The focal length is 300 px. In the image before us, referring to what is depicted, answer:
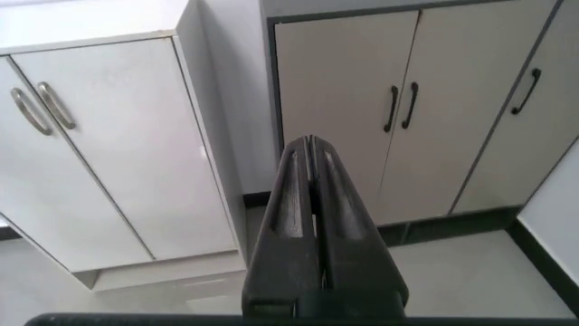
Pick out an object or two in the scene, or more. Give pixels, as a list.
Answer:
- white cabinet (108,144)

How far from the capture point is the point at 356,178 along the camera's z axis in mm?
837

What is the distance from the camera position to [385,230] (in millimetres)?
1132
